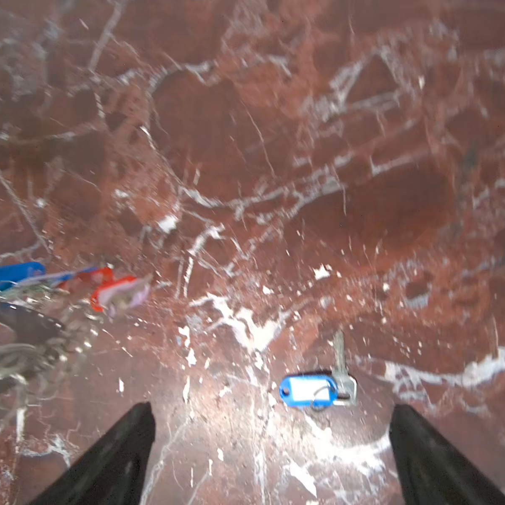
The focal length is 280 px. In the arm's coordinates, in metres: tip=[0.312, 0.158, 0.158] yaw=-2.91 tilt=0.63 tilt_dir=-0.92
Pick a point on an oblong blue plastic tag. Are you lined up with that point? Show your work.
Oblong blue plastic tag: at (302, 390)
Spot straight below the gripper: (316, 337)
Error right in the image ≈ -0.011 m
Error up in the image ≈ -0.039 m
Image right, in the arm's axes = (cos(yaw), sin(yaw)) = (cos(-2.91), sin(-2.91)) = (-0.973, -0.230)
Image up, in the arm's axes = (-sin(yaw), cos(yaw)) = (0.230, -0.973)
Move = error right * image right + error up * image up = -0.011 * (-0.973, -0.230) + (-0.039) * (0.230, -0.973) = (0.002, 0.040) m
New position = tip + move = (0.312, 0.158) + (0.002, 0.040) = (0.314, 0.198) m
Length of the move = sqrt(0.002^2 + 0.040^2) = 0.040 m
Lined up (within 0.02 m)? 0.040 >= 0.02, so no
